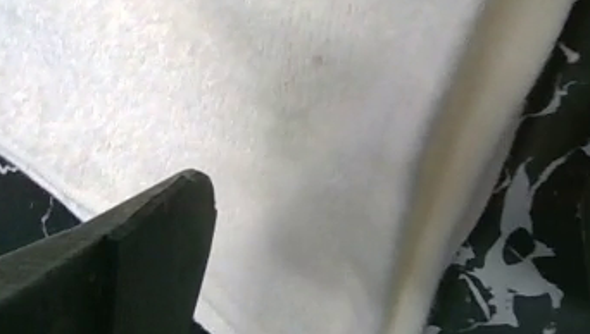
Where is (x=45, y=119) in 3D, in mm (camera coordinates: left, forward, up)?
(67, 222, 14)

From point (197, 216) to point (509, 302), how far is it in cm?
7.6

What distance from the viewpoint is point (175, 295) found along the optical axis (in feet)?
0.439

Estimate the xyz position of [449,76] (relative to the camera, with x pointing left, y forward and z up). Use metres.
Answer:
(-0.030, 0.142, 0.018)

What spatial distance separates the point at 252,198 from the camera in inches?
7.22

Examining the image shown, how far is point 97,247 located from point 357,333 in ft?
0.256

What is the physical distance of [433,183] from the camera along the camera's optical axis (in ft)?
0.513

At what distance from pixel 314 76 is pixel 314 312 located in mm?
55

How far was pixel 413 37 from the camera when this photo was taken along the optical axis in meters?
0.144

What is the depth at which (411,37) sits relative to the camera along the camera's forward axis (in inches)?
5.65

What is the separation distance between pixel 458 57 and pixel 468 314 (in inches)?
2.73

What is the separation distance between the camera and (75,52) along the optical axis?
0.674 feet

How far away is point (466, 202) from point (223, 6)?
6.9 cm

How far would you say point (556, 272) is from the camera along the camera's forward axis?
0.163 metres

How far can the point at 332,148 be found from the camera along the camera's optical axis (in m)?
0.164

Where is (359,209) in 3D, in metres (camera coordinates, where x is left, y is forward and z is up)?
(-0.015, 0.165, -0.009)

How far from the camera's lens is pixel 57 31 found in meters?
0.207
